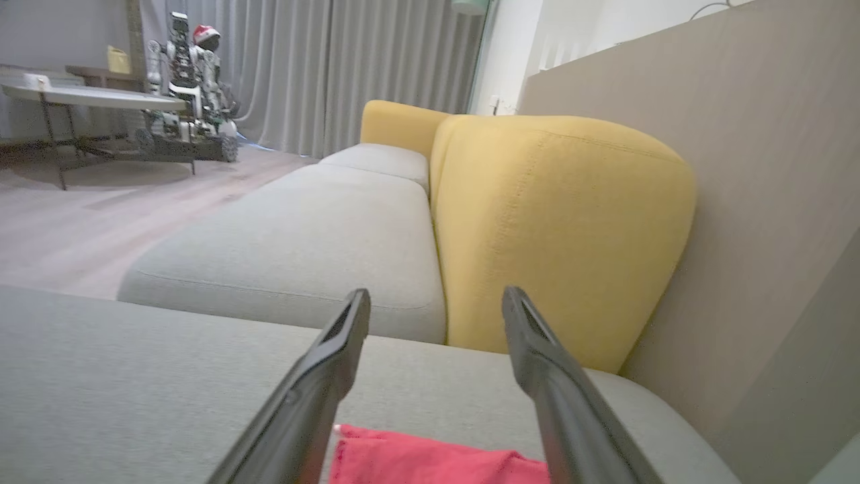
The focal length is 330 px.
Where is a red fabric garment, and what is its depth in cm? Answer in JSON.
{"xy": [380, 458], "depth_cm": 21.3}
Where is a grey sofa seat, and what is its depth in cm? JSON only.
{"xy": [314, 239], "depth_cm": 66.7}
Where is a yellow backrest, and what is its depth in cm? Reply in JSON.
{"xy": [562, 192], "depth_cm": 44.0}
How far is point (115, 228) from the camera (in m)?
1.327
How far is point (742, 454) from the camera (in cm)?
40.7
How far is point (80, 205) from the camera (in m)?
1.469
